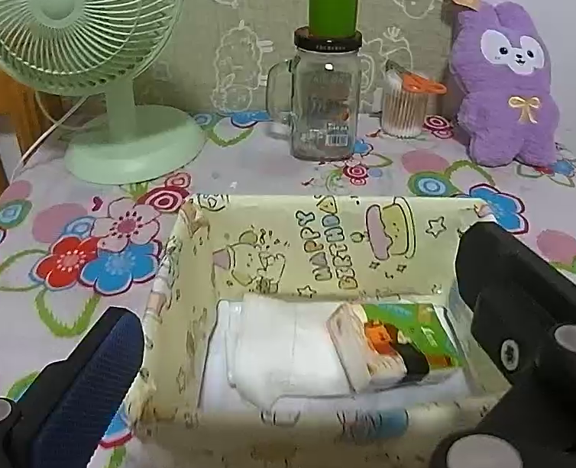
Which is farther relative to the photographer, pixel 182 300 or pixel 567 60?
pixel 567 60

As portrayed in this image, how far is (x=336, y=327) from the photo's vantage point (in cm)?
28.0

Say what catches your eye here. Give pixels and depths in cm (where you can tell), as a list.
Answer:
- small swab holder (403, 105): 54.4 cm
- purple plush rabbit (506, 95): 48.4 cm
- green desk fan (79, 25): 34.0 cm
- yellow cartoon-print fabric basket (315, 247): 30.3 cm
- folded white cloth (286, 353): 27.1 cm
- glass jar (323, 101)

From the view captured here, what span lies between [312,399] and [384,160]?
0.327m

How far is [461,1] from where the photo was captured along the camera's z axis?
511 mm

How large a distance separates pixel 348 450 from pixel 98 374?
0.126m

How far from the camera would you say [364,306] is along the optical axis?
286 mm

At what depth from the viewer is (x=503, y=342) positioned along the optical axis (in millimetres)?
73

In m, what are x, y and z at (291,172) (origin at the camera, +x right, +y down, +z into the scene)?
(0.004, -0.066, 0.503)

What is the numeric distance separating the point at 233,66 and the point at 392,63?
8.34 inches

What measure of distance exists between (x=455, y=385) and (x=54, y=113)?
0.609m

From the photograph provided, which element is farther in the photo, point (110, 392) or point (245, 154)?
point (245, 154)

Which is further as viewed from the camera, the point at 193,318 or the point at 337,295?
the point at 337,295

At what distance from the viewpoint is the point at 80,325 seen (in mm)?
330

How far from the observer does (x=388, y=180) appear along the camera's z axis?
0.489 metres

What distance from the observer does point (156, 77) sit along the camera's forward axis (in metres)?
0.602

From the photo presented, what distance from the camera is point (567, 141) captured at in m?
0.665

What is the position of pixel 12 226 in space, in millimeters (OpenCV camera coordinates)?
(-281, 0, 421)
